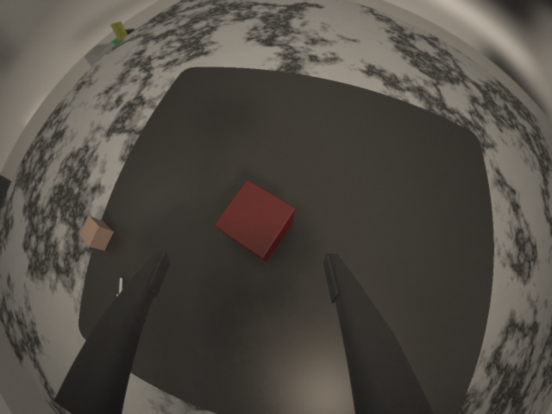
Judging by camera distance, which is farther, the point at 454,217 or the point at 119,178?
the point at 119,178

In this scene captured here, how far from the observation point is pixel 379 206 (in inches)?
8.05

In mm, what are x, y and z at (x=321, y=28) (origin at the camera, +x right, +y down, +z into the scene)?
(87, -343, 319)

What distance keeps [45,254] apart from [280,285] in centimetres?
35.5

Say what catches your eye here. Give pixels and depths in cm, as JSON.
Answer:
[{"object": "block", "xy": [96, 233], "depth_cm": 17.7}, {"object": "cube", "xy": [256, 220], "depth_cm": 15.8}]

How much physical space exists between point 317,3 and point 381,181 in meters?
0.503

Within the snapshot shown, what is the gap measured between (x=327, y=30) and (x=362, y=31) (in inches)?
3.17

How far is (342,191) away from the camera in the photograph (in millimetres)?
211

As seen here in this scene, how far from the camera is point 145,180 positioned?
0.222m

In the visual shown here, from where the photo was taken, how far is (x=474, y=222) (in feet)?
0.635

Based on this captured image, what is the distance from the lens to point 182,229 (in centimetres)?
20.3

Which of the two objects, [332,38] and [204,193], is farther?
[332,38]

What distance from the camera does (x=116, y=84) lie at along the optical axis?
29.4 cm

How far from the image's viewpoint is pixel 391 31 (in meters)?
0.330

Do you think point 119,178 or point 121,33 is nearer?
point 119,178

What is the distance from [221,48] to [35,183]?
1.435 feet

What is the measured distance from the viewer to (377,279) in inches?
7.18

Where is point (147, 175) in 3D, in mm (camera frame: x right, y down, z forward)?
(-150, -37, 224)
